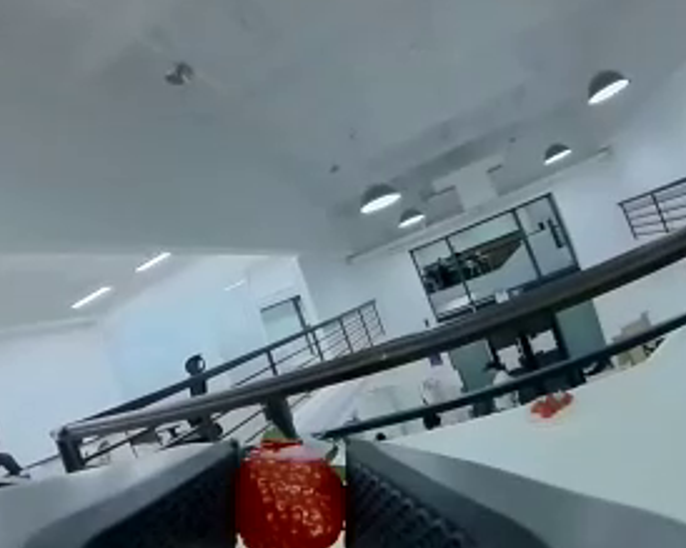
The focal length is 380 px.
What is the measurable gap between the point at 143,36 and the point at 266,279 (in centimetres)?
460.7

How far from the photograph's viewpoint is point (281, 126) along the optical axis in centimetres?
426.1

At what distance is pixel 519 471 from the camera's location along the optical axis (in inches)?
26.51

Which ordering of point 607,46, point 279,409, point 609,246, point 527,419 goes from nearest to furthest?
point 527,419 → point 279,409 → point 607,46 → point 609,246

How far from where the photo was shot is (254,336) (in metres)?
6.45

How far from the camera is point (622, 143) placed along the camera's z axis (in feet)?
21.15

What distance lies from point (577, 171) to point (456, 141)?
8.903 feet

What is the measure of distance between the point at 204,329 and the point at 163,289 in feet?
3.91

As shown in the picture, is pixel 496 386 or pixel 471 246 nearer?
pixel 496 386

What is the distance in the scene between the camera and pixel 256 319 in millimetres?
6473

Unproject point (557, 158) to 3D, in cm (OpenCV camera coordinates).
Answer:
(410.7, -214.1, 663.7)

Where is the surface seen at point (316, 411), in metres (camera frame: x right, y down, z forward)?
(-0.301, 1.693, 4.494)

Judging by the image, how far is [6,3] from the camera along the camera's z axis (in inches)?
60.38

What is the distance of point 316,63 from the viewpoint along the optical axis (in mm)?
3576

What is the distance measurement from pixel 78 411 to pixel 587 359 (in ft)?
26.36

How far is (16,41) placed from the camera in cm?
180.2

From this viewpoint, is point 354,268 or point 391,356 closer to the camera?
point 391,356
